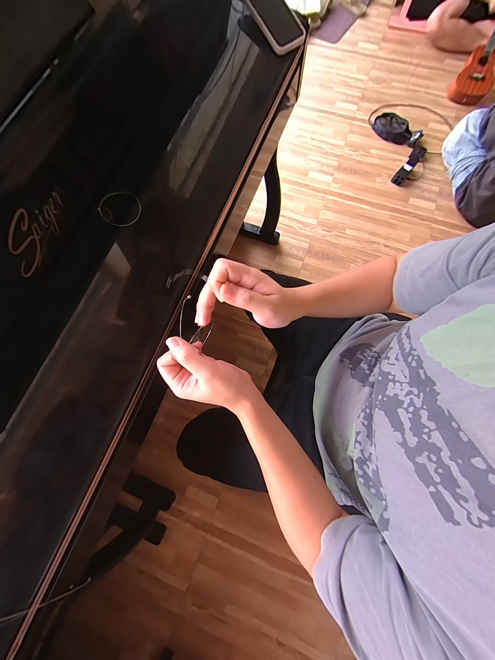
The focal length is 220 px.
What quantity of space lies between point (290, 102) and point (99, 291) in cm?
173.0

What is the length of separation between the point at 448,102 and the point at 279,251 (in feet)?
4.717

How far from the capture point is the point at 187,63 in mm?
653

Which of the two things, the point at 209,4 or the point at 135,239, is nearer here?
the point at 209,4

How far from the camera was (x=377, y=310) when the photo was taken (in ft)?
1.223

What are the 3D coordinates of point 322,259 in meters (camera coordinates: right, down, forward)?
(0.407, -0.383, 1.197)

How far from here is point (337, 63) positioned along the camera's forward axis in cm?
140.4

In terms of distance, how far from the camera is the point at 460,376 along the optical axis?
19.3cm

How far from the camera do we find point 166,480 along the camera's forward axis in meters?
1.002

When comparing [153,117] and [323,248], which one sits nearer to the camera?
[153,117]

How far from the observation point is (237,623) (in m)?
0.901

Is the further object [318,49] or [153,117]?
[318,49]

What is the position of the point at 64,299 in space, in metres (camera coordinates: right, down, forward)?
(-0.879, -0.144, 1.061)

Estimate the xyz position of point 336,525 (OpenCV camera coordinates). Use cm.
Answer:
(10.7, 23.5, 26.6)

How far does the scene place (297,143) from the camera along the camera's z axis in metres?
1.342

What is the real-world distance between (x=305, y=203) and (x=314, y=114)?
2.081 feet

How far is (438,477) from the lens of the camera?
0.179 m

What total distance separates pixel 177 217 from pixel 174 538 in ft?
5.108

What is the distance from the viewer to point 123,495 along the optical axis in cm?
100.5

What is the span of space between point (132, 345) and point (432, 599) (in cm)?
181.5

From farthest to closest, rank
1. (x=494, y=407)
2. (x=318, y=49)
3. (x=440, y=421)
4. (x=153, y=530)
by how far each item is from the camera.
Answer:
(x=318, y=49)
(x=153, y=530)
(x=440, y=421)
(x=494, y=407)

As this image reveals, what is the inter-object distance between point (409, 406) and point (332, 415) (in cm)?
14.0

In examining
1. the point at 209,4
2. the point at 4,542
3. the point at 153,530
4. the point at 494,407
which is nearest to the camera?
the point at 494,407
